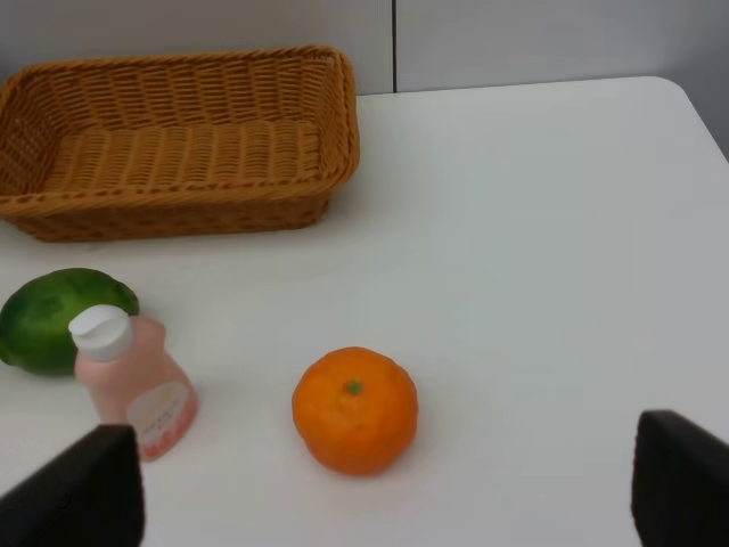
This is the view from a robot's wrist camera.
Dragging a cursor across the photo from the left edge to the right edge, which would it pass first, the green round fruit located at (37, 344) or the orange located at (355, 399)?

the green round fruit

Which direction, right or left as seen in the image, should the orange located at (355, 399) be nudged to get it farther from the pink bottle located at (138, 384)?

right

